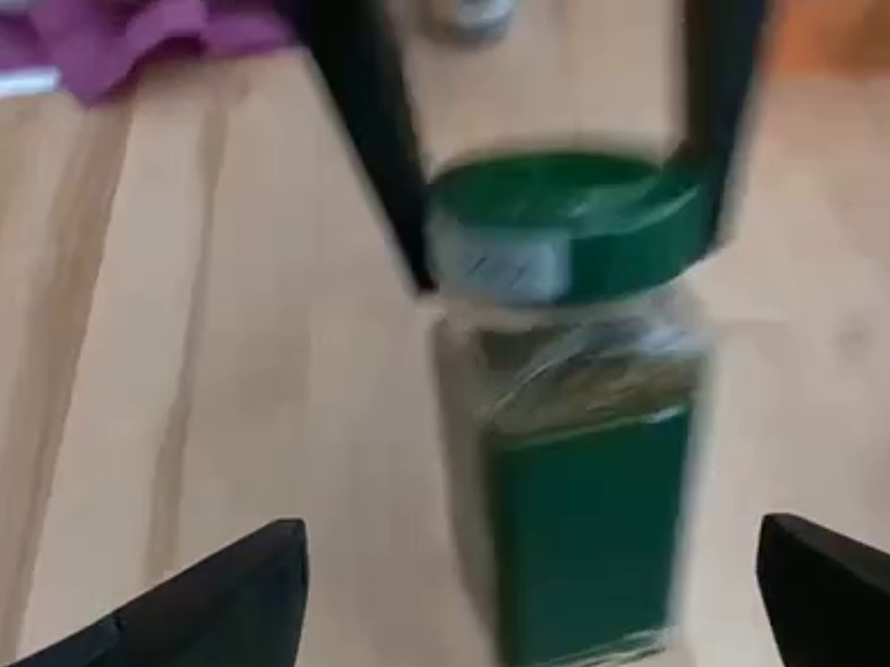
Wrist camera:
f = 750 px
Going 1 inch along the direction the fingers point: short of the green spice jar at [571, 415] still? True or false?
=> false
